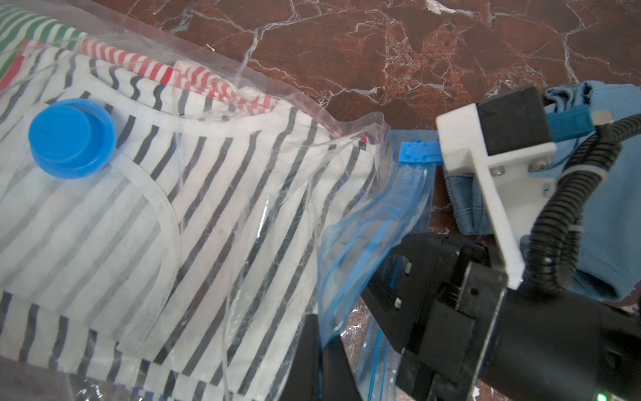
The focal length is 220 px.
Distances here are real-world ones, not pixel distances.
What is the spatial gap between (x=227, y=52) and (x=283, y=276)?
0.219m

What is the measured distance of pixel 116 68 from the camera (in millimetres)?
201

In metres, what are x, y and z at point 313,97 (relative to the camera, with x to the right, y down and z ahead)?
(-0.006, -0.097, 0.231)

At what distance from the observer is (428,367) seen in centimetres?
9.8

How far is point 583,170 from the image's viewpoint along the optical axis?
0.307 feet

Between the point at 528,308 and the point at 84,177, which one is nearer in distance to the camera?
the point at 528,308

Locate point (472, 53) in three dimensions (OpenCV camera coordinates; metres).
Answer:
(0.188, -0.166, 0.274)

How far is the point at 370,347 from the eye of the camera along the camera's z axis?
17.5 cm

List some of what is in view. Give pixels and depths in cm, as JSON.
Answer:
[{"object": "round blue valve cap", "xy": [71, 138], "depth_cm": 15.4}]

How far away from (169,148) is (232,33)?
146 millimetres

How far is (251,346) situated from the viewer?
0.527ft

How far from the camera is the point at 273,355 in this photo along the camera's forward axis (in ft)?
0.526

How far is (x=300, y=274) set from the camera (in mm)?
172

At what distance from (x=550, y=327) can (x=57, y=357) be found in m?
0.281

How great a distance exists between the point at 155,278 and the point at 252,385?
99 millimetres

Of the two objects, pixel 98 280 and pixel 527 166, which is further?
pixel 98 280

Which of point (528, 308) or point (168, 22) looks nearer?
point (528, 308)

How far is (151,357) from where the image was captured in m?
0.154
